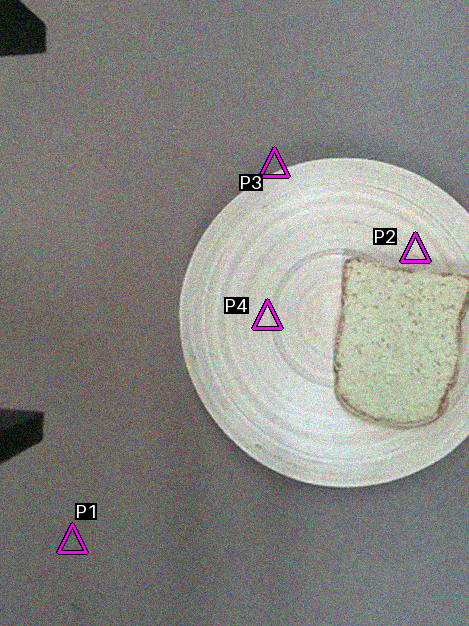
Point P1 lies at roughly 0.655 metres from the camera.
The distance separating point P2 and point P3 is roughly 0.166 metres.
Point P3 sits 0.609 metres from the camera.
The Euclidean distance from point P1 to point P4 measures 0.319 metres.
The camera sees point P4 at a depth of 0.599 metres.
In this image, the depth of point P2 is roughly 0.562 metres.
